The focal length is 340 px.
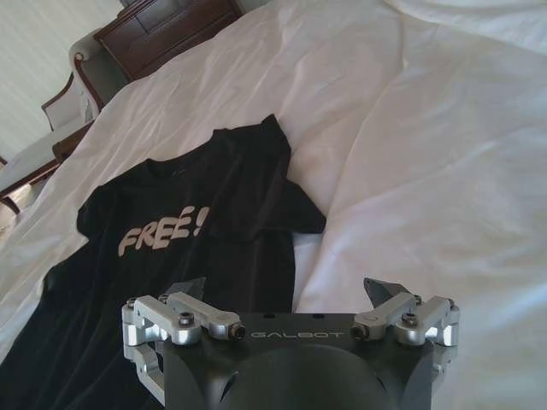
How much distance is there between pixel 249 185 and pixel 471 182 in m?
0.282

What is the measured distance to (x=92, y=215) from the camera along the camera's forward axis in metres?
0.595

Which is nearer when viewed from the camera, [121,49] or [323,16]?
[323,16]

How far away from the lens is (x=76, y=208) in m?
0.791

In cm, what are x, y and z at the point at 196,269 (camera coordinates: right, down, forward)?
(-9.2, 7.7, 41.7)

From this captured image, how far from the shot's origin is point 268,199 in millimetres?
440

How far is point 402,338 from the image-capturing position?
0.121m

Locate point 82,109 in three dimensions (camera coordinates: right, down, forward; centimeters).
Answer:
(-168.7, -88.5, 299.3)

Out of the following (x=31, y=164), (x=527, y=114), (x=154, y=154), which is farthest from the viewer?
(x=31, y=164)

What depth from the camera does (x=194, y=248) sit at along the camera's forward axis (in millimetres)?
440

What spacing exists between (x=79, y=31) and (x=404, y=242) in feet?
12.302

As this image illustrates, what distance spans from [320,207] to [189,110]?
60.0 centimetres

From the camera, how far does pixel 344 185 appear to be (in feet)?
1.248

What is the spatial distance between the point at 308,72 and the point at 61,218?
65.3cm

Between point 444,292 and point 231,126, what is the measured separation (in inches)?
19.40

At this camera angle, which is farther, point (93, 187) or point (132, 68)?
point (132, 68)

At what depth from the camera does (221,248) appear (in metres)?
0.422

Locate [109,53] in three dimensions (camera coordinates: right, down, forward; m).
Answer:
(-1.362, -1.319, 2.828)

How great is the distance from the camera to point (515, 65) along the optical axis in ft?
1.235

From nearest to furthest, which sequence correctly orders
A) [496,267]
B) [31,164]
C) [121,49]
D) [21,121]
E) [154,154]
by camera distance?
[496,267], [154,154], [121,49], [31,164], [21,121]

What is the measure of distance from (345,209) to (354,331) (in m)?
0.244

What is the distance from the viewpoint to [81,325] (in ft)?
1.474
